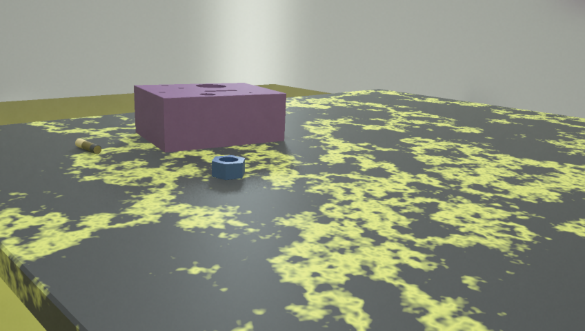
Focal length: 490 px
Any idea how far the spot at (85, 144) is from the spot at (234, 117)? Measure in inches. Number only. 7.1
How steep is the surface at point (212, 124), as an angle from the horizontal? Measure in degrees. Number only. 90
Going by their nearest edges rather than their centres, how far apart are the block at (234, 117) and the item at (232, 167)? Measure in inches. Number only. 3.8
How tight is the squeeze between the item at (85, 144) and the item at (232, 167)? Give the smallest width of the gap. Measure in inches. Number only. 5.9
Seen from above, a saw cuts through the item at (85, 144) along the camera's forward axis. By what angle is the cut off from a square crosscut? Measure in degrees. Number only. 41
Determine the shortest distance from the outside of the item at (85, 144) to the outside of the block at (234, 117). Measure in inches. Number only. 2.7
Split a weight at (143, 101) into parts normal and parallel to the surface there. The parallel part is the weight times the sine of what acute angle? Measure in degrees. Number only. 90
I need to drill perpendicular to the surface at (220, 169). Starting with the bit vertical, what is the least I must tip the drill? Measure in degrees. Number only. 90
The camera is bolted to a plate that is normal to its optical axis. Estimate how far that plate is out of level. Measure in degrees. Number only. 74
